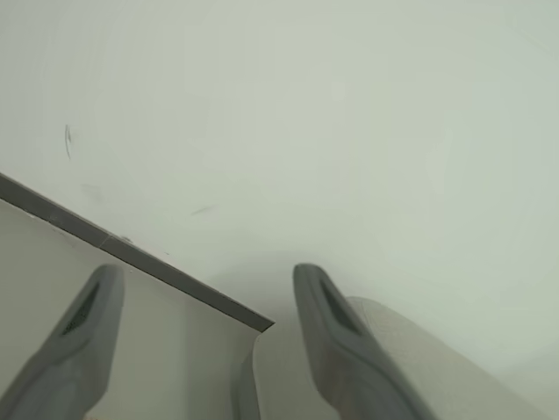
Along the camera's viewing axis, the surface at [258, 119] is 715 mm out.
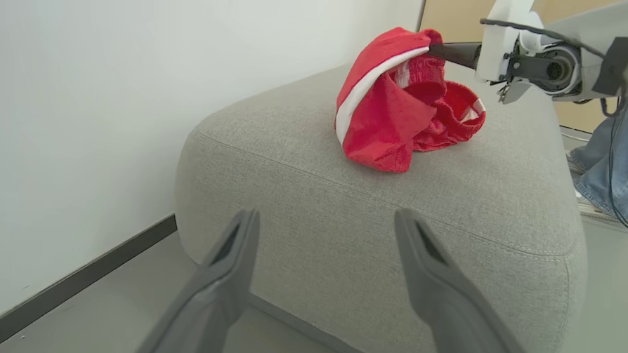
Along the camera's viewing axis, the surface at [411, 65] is 372 mm out.
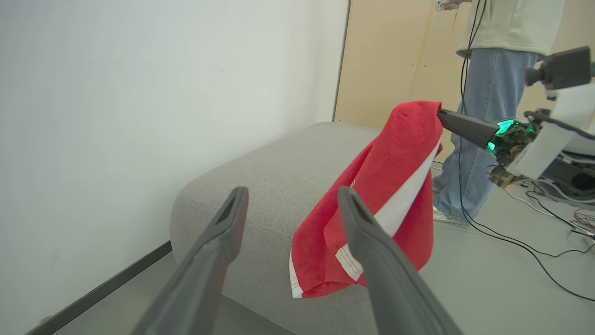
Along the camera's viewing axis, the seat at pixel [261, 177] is 586 mm out.
